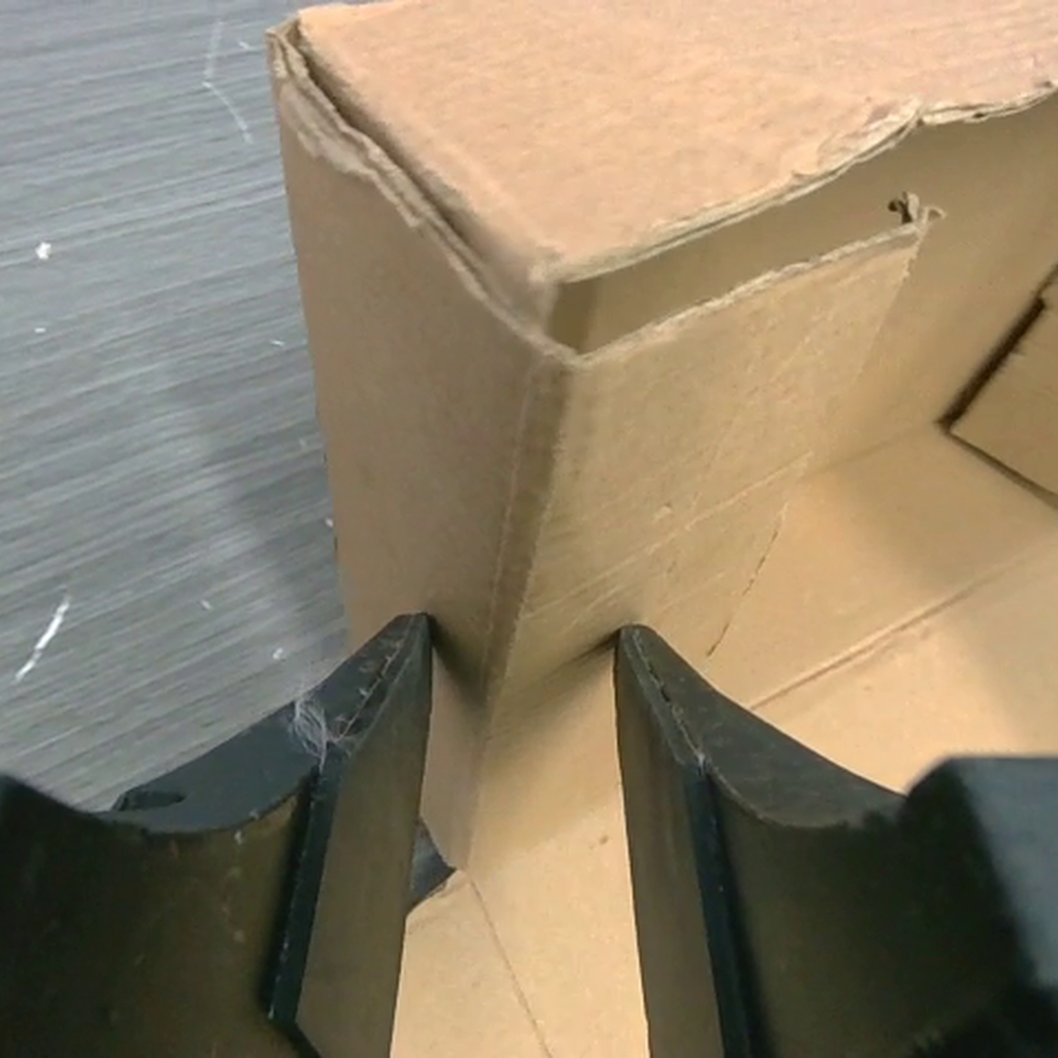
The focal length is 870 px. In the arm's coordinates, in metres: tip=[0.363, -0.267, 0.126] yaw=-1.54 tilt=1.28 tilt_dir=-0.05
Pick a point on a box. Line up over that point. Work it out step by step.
Box: pixel (682, 287)
Spot straight below the gripper: (515, 631)
Gap right in the picture: about -0.005 m (measured parallel to the ground, though from here the point appears right of the landing spot)
Gap up in the picture: about 0.015 m
Picture right, in the arm's axes = (cos(yaw), sin(yaw)) = (cos(-1.54), sin(-1.54)) = (0.031, -1.000)
Picture up, in the arm's axes = (-sin(yaw), cos(yaw)) = (1.000, 0.031)
Move = gap right * picture right + gap up * picture up = -0.005 * (0.031, -1.000) + 0.015 * (1.000, 0.031) = (0.015, 0.005) m
Target = tip + move = (0.363, -0.267) + (0.015, 0.005) = (0.378, -0.262) m
Distance to move = sqrt(0.015^2 + 0.005^2) = 0.016 m
Lined up before the move (within 0.02 m)? 0.016 < 0.02, so yes
